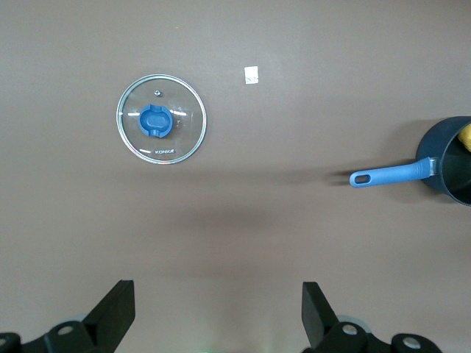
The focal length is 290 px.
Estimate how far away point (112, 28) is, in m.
0.519
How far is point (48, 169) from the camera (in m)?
0.577
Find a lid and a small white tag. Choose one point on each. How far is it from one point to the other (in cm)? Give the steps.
Lid: pixel (160, 113), depth ~ 51.2 cm
Small white tag: pixel (252, 70), depth ~ 54.2 cm
Gap across the image ~ 18.9 cm
Depth gap = 54.2 - 51.2 = 3.0 cm
Distance = sqrt(gap across the image**2 + depth gap**2) = sqrt(18.9**2 + 3.0**2) = 19.1 cm
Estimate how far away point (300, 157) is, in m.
0.584
